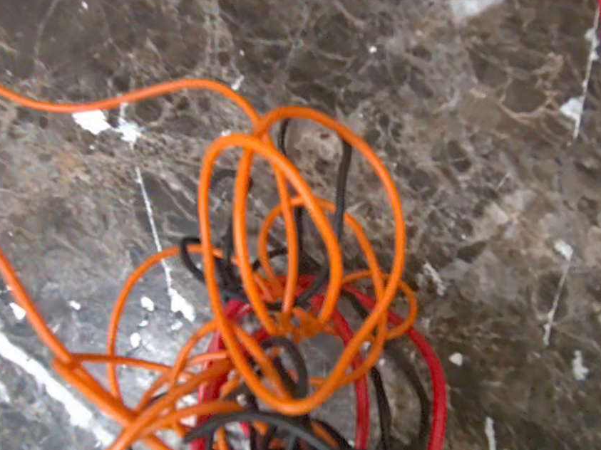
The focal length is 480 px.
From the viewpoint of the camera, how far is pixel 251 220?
0.133 meters

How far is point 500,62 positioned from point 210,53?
77 millimetres

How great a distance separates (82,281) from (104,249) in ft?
0.037

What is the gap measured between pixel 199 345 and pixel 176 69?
72 mm

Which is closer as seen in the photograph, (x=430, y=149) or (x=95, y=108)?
(x=430, y=149)

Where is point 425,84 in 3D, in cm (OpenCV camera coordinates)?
(3.3, -3.3, 12.2)

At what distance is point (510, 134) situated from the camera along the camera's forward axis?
0.380 feet

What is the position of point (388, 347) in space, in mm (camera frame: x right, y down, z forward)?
(23, 30, 120)

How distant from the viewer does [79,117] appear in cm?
15.0

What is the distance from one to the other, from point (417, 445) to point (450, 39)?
0.319 ft

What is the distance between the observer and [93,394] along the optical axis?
0.384 feet

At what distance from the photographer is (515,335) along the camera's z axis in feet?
0.366

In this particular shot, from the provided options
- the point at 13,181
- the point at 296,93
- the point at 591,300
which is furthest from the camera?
the point at 13,181

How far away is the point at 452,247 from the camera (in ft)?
0.385

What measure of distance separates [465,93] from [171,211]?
0.276 feet

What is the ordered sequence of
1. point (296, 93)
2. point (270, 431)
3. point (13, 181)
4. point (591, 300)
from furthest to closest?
point (13, 181) → point (296, 93) → point (591, 300) → point (270, 431)

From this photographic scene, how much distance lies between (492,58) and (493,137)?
1.8 centimetres

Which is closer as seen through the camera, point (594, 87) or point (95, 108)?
point (594, 87)

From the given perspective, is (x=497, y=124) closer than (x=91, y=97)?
Yes

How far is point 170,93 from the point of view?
5.60 inches

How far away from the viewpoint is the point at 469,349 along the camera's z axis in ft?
0.375

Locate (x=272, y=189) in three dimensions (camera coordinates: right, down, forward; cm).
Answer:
(-0.6, -0.8, 13.2)

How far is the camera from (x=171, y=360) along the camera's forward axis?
137 millimetres
